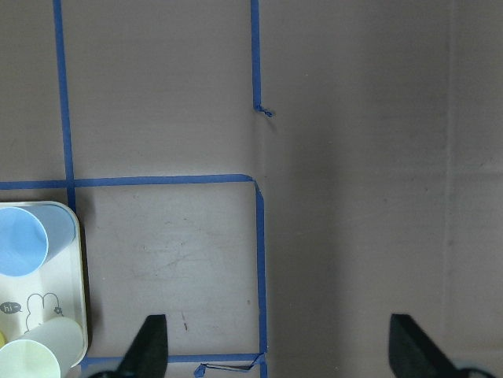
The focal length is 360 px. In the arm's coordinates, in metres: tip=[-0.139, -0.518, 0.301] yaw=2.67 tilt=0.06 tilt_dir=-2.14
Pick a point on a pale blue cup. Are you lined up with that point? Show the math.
Pale blue cup: at (35, 232)
Where the gripper would land: (263, 223)
Offset right in the image ≈ -0.291 m
Offset up in the image ≈ -0.006 m
Image right, in the arm's axes = (cos(yaw), sin(yaw)) = (cos(2.67), sin(2.67)) = (-0.891, 0.454)
Image up, in the arm's axes = (-sin(yaw), cos(yaw)) = (-0.454, -0.891)
Move = offset right * image right + offset up * image up = -0.291 * (-0.891, 0.454) + (-0.006) * (-0.454, -0.891) = (0.262, -0.127) m
New position = tip + move = (-0.139, -0.518) + (0.262, -0.127) = (0.123, -0.645) m
Length of the move = sqrt(0.262^2 + (-0.127)^2) = 0.291 m
Lined up (within 0.02 m)? 0.291 >= 0.02, so no
